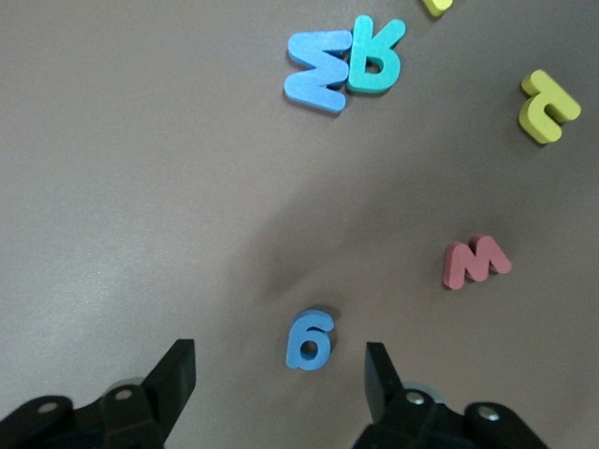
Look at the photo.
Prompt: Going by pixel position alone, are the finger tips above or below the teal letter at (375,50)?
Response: below

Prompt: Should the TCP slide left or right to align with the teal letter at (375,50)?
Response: right

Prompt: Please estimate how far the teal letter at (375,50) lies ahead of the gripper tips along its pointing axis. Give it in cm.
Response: 2.8

